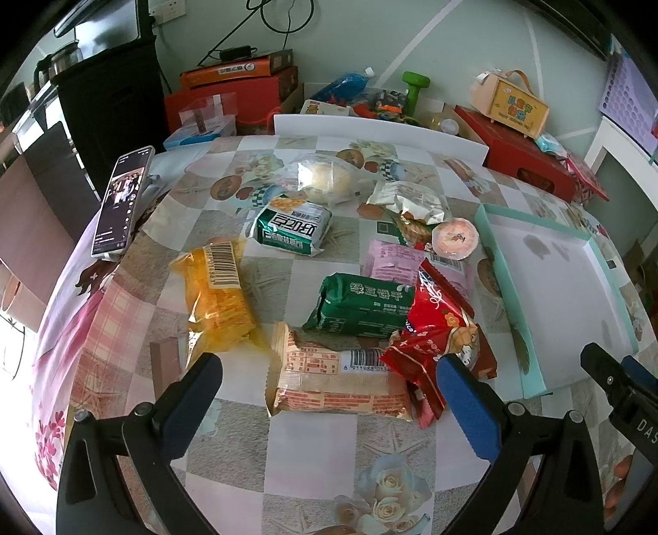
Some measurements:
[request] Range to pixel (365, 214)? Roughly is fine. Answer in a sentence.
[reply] Pixel (365, 214) has a depth from the camera of 28 cm.
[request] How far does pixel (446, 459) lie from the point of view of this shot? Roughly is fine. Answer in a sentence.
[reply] The depth of pixel (446, 459) is 14 cm.
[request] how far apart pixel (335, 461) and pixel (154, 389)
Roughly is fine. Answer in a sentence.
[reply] In the real scene, pixel (335, 461) and pixel (154, 389) are separated by 15 cm, point to point.
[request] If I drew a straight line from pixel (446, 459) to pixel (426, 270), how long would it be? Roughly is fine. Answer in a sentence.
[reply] A straight line from pixel (446, 459) to pixel (426, 270) would be 14 cm long.
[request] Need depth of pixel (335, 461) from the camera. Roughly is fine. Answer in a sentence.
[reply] The depth at pixel (335, 461) is 14 cm.
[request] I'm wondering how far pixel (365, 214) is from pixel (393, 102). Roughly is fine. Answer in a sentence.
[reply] Between pixel (393, 102) and pixel (365, 214), the distance is 46 cm.
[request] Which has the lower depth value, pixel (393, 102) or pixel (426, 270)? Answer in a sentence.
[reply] Looking at pixel (393, 102) and pixel (426, 270), the camera sits closer to pixel (426, 270).
